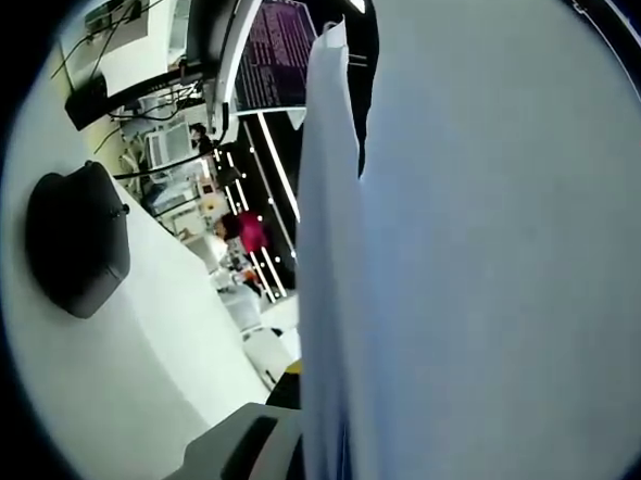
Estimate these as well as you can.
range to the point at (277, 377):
799 mm.
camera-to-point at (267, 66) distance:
312 mm.
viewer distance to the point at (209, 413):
130 mm.
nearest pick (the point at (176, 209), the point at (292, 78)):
The point at (292, 78).
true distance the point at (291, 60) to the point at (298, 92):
81 mm.
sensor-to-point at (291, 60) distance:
339 mm.
